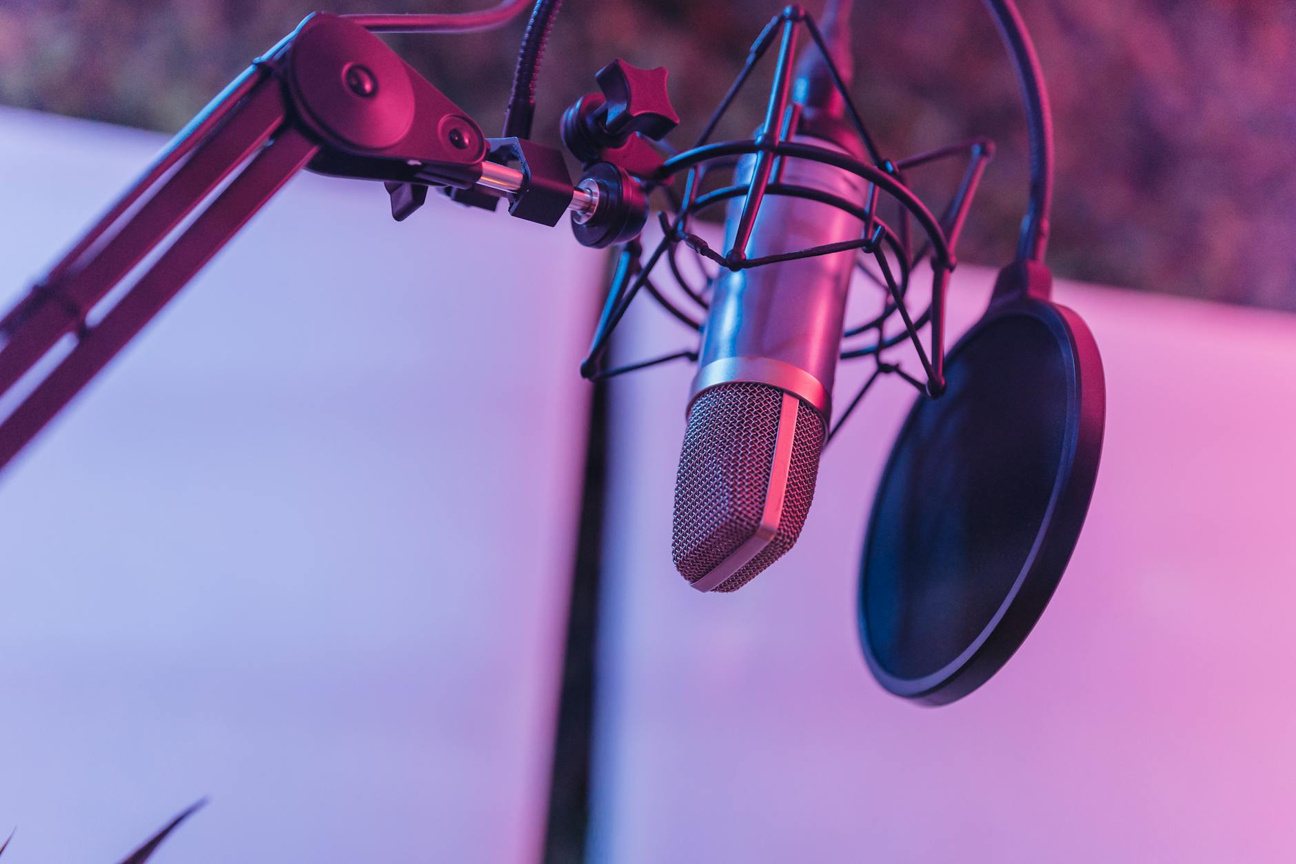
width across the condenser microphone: 4.5 cm
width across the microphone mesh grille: 4.6 cm
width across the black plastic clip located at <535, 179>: 2.4 cm
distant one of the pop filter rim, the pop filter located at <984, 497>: the pop filter
